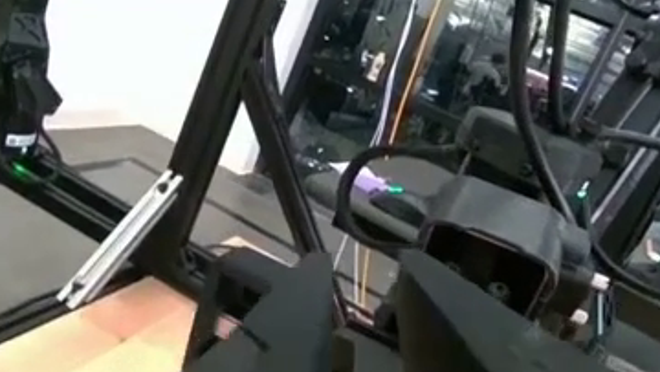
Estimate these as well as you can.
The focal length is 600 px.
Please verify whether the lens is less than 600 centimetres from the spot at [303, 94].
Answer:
yes
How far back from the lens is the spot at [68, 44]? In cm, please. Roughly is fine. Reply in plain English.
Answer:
The spot at [68, 44] has a depth from the camera of 287 centimetres.
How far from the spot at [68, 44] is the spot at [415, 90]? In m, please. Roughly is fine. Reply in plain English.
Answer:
The spot at [415, 90] and the spot at [68, 44] sit about 1.84 metres from each other.
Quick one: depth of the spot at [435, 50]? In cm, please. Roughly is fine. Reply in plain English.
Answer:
Along the camera's viewing axis, the spot at [435, 50] is 328 centimetres out.
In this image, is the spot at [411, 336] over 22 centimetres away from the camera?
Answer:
no
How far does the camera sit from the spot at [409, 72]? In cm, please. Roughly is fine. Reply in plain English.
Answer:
The spot at [409, 72] has a depth from the camera of 334 centimetres.
